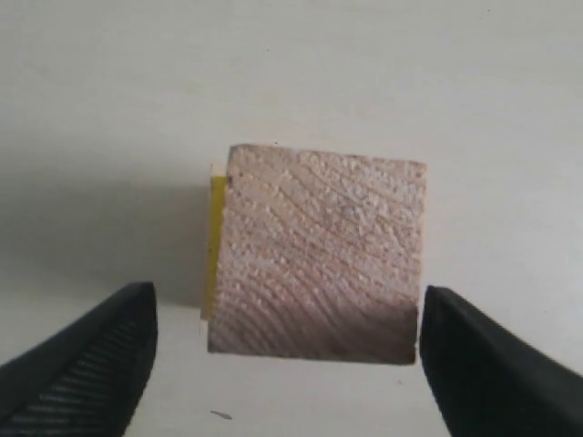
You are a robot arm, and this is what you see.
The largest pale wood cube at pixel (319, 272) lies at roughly 4 in from the camera.
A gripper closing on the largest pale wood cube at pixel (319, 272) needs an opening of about 2 in.
